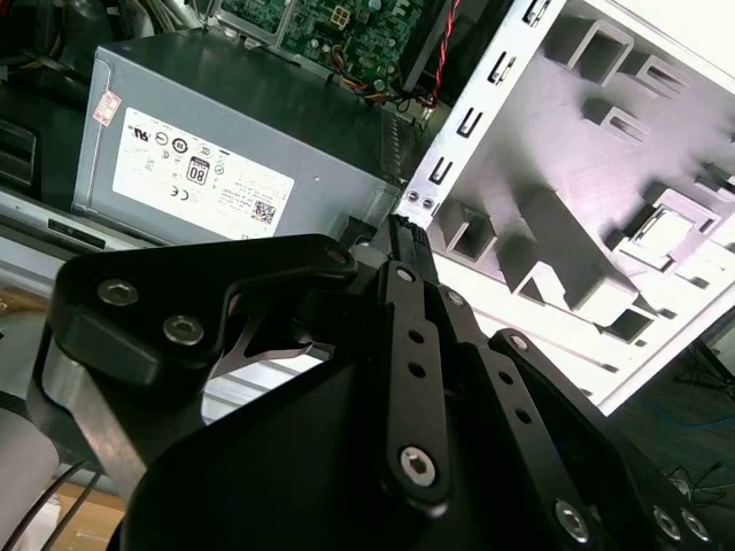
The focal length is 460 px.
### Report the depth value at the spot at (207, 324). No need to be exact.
The distance from the camera to the spot at (207, 324) is 8 cm.

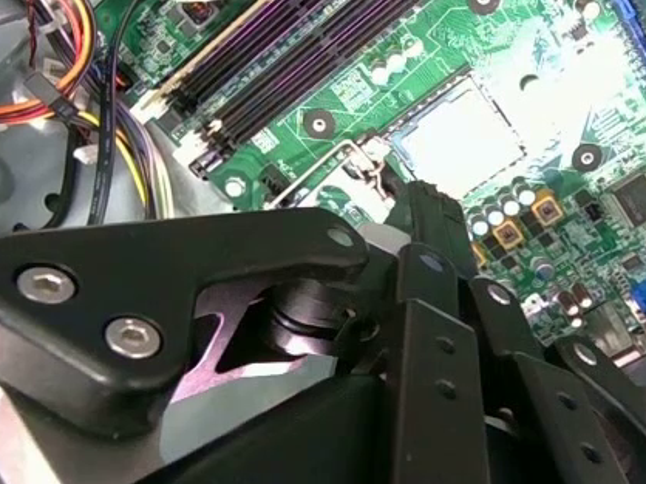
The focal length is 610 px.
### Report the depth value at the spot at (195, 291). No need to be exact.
The distance from the camera to the spot at (195, 291) is 8 cm.

